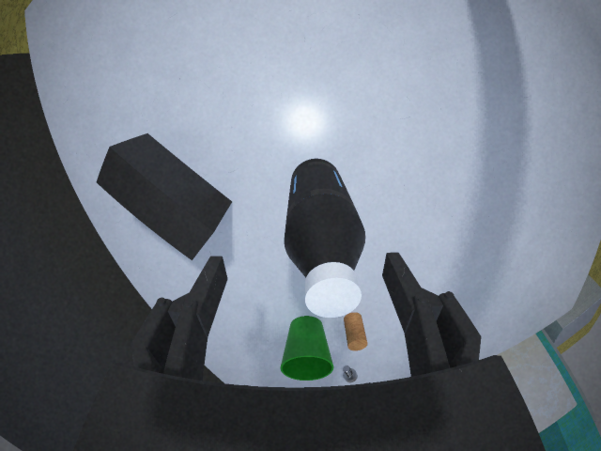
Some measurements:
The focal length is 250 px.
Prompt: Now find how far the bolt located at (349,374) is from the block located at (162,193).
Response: 48.8 centimeters

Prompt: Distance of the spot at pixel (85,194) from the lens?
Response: 29.9 centimeters

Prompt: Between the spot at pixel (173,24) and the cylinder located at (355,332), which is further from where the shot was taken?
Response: The cylinder located at (355,332)

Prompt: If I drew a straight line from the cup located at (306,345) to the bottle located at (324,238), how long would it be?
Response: 25.3 centimeters

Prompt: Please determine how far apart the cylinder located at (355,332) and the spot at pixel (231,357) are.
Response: 28.1 centimeters

